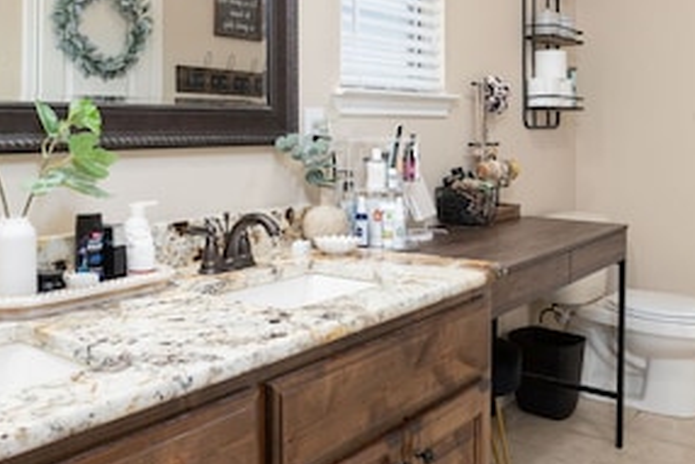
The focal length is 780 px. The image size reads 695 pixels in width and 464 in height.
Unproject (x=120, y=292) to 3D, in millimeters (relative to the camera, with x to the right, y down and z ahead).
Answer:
(-436, 111, 1517)

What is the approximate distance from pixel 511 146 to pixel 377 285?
1.76m

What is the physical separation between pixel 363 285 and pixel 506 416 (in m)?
1.66

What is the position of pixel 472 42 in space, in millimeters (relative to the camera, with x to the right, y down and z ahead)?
(484, -738, 2956)

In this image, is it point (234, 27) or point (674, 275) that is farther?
point (674, 275)

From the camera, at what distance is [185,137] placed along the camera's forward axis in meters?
1.84

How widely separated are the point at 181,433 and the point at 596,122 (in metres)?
3.22

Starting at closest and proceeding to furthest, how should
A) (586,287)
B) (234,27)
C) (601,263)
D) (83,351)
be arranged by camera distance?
1. (83,351)
2. (234,27)
3. (601,263)
4. (586,287)

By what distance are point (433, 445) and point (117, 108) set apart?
99cm

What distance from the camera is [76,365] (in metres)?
1.21

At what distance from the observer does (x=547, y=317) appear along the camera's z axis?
3.47 m

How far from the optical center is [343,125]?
235 centimetres

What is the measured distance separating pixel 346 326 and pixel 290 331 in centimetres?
11

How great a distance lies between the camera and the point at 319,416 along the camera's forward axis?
135 cm

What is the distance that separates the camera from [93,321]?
1.35 metres

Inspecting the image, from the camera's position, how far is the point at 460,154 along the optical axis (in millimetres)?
2952

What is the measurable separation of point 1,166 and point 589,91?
120 inches

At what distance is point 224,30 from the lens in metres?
1.92

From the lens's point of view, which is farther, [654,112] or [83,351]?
[654,112]

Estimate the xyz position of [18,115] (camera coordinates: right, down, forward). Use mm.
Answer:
(-643, -231, 1504)

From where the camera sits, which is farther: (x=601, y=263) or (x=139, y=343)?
(x=601, y=263)

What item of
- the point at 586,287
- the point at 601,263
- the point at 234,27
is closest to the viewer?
the point at 234,27

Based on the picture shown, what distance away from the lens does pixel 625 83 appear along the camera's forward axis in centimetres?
373
